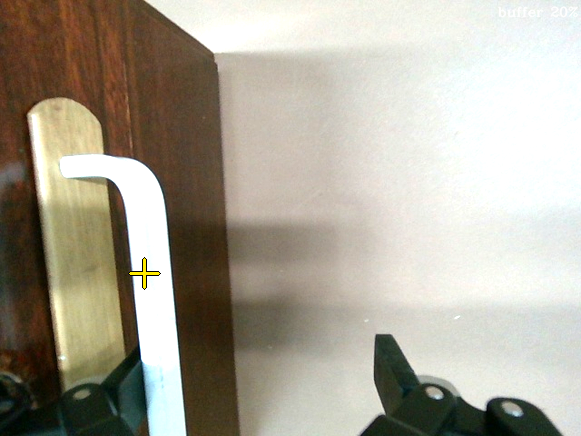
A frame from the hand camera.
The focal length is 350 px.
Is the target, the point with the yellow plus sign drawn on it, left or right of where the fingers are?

Left

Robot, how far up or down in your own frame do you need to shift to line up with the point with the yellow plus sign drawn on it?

0.048 metres up

